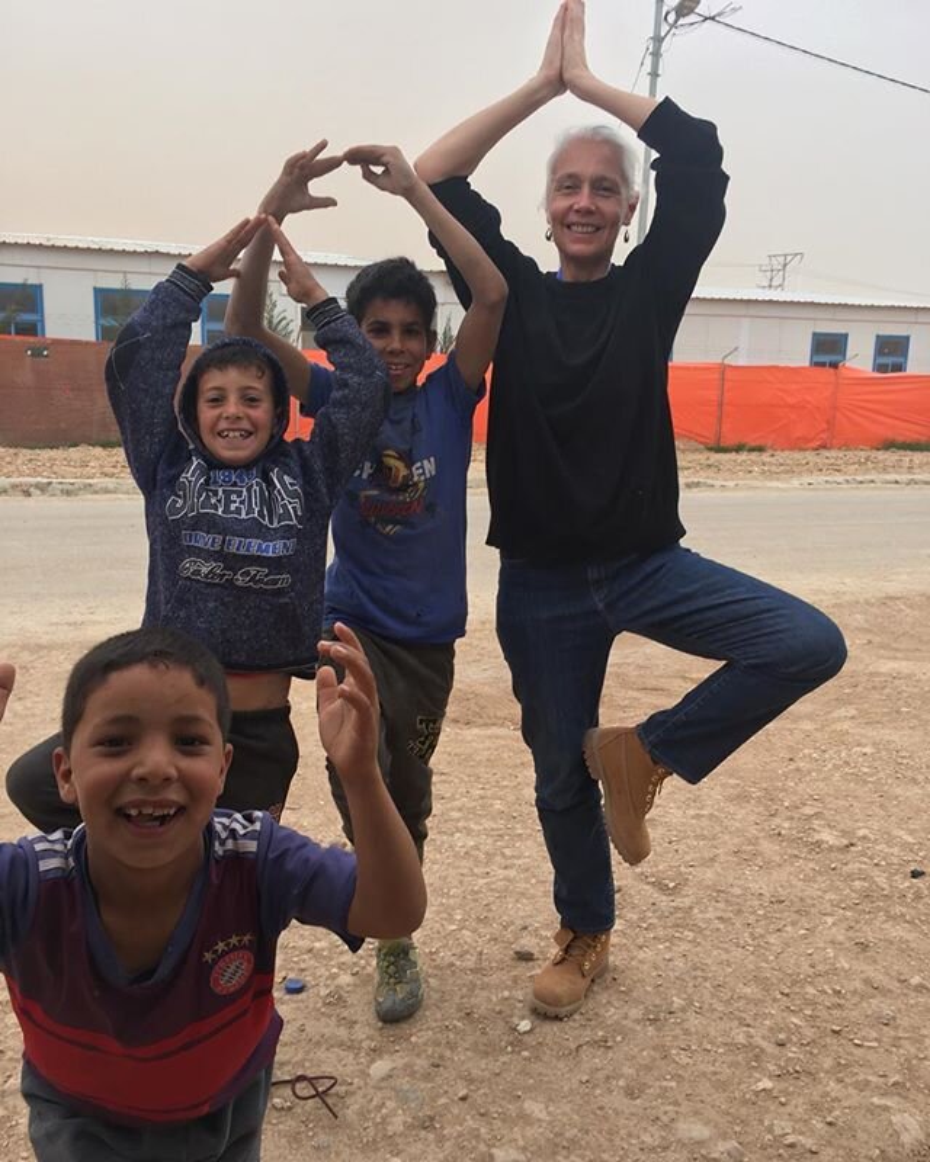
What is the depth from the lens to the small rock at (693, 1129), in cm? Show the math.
Edges: (675, 1130), (711, 1131)
True span across the line of sight ≈ 8.2 cm
Span in pixels = √((711 - 675)² + (1131 - 1130)²) = 36 px
Focal length ≈ 1060 px
Distance = focal length · true span / span in pixels = 1060 · 8.2 / 36 = 241.4 cm
